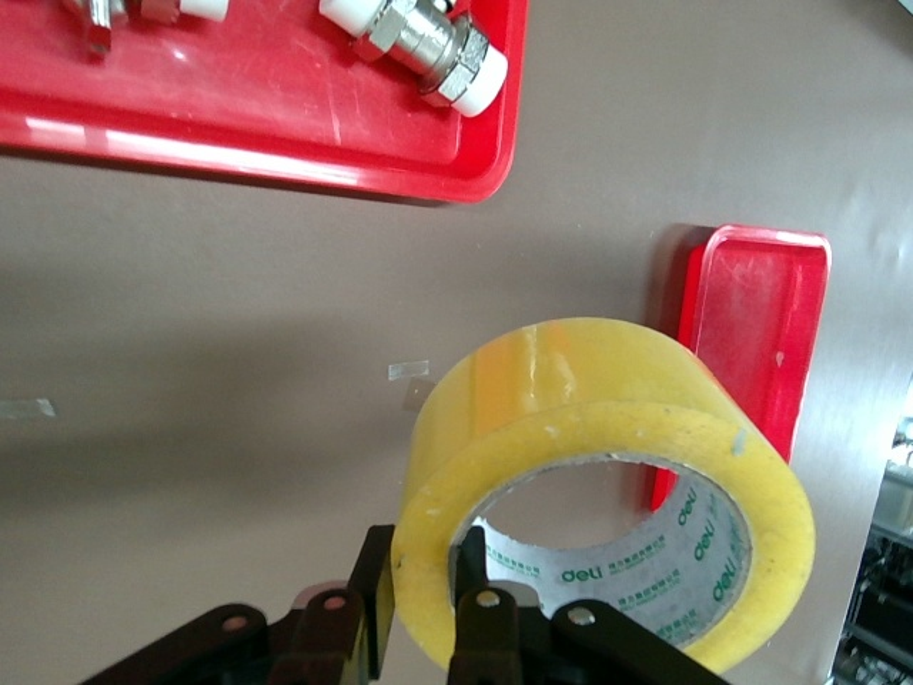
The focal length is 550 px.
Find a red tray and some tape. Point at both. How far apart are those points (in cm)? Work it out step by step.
Red tray: pixel (264, 93), depth ≈ 29.1 cm
Tape: pixel (711, 571), depth ≈ 15.7 cm
Offset across the image ≈ 26.5 cm
Depth offset = 29.1 - 15.7 = 13.4 cm
Straight-line distance = √(offset across the image² + depth offset²) = √(26.5² + 13.4²) = 29.7 cm
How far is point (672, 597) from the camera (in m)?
0.17
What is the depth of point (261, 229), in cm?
30.9
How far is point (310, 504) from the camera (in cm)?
36.4
